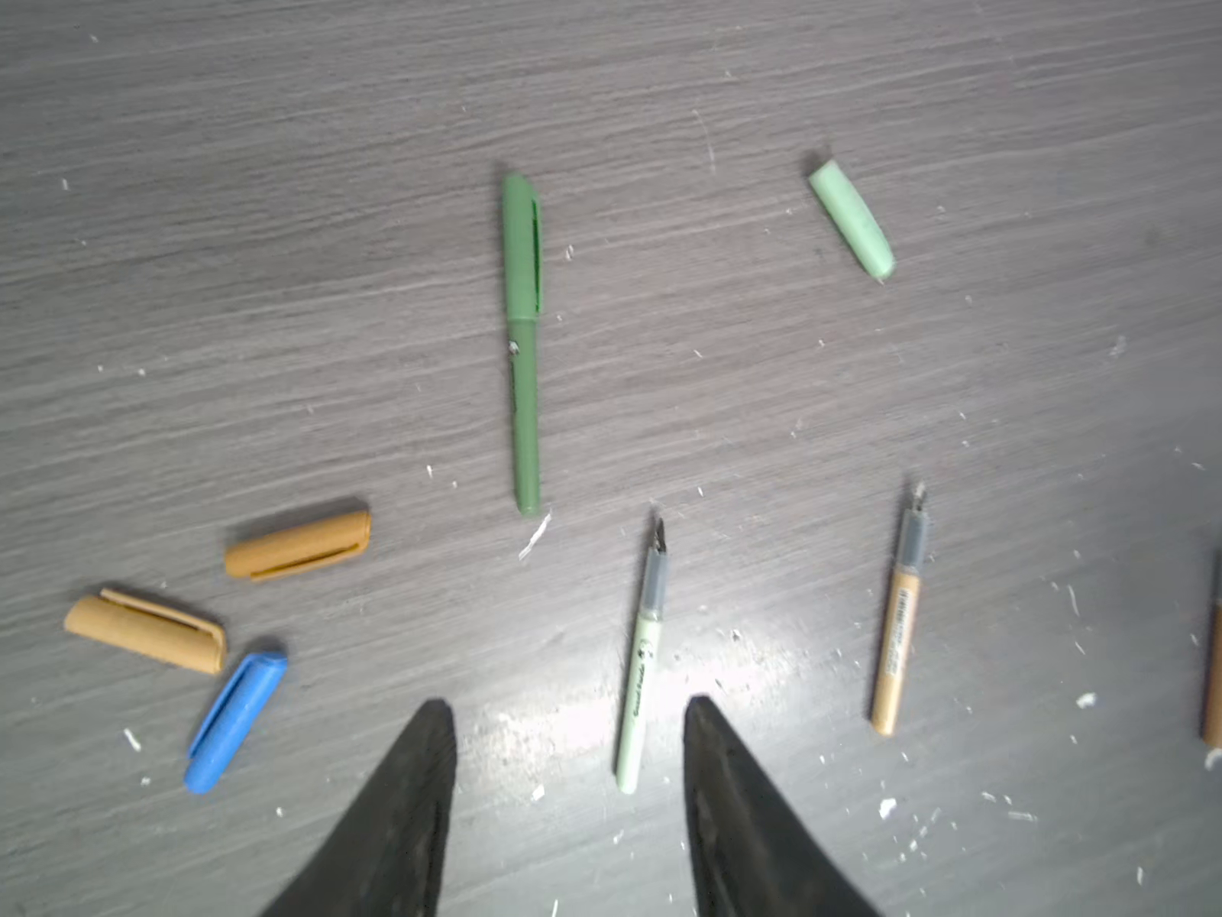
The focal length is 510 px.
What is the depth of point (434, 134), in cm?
22.5
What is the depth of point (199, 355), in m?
0.21
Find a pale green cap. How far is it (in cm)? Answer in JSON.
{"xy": [851, 220], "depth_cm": 25.0}
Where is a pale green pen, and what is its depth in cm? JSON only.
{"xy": [640, 659], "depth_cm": 24.3}
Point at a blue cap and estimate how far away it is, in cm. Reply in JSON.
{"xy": [237, 719], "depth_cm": 21.4}
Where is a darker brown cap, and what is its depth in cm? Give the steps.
Position in the image: (298, 543)
Opposite edges: (226, 569), (370, 529)
Size in the image = sqrt((370 - 226)**2 + (569 - 529)**2) = 149 px
Actual size ~ 5.9 cm
Depth = focal length * actual size / size in the image = 510 * 5.9 / 149 = 20.2 cm
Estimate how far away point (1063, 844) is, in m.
0.30
